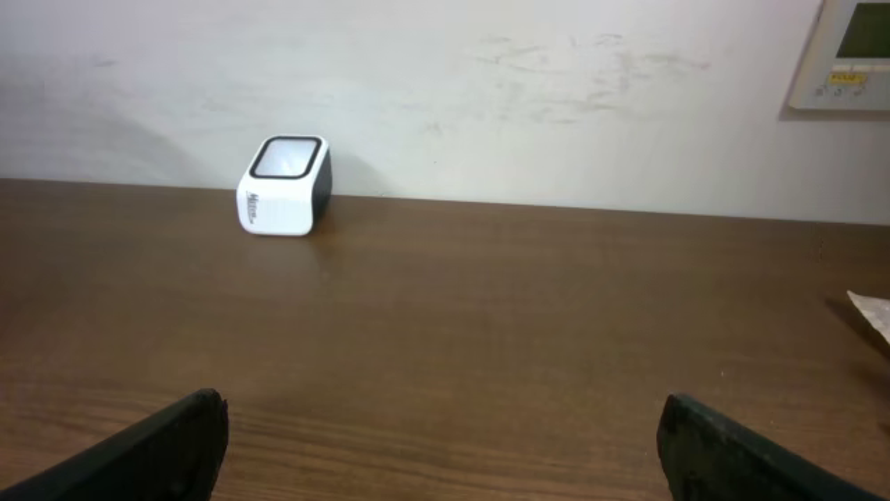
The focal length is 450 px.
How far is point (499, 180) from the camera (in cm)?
62.0
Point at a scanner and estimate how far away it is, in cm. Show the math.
Location: (285, 187)
Edges: (238, 185), (331, 185)
Span in the image = 331 - 238 = 93 px
Real span ≈ 11.4 cm
Depth = focal length × real span / span in the image = 450 × 11.4 / 93 = 55.2 cm
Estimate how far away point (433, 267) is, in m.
0.478
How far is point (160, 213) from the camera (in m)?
0.591
